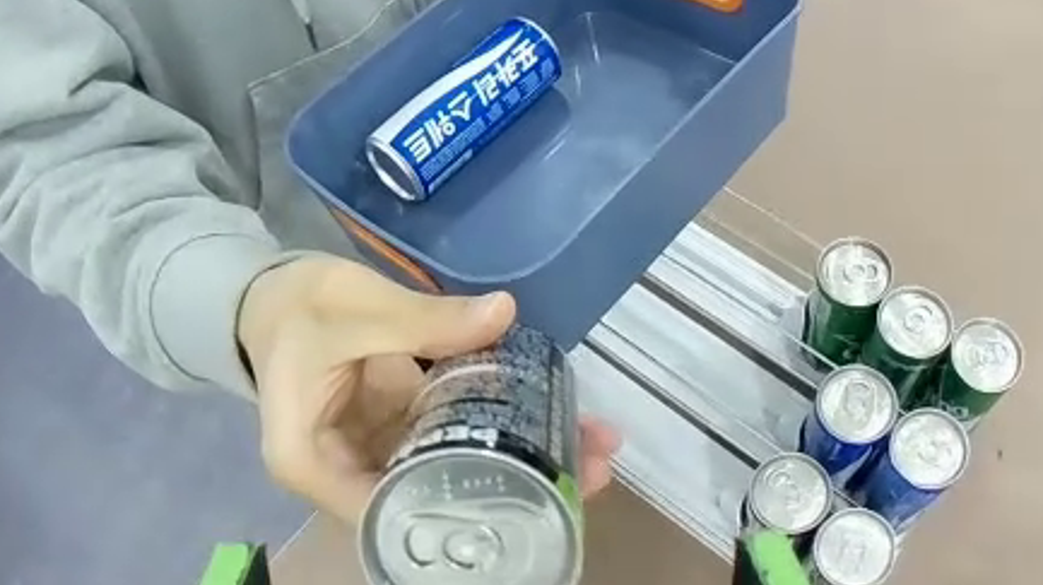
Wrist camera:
> The blue can at pixel x=487, y=90 is how far from the camera, in inches? Round it. Tell me briefly.
Approximately 21 in.
> Estimate the physical length of the blue can at pixel x=487, y=90 from the picture. [inches] Round it. Tell me briefly.
Somewhere around 6 in.
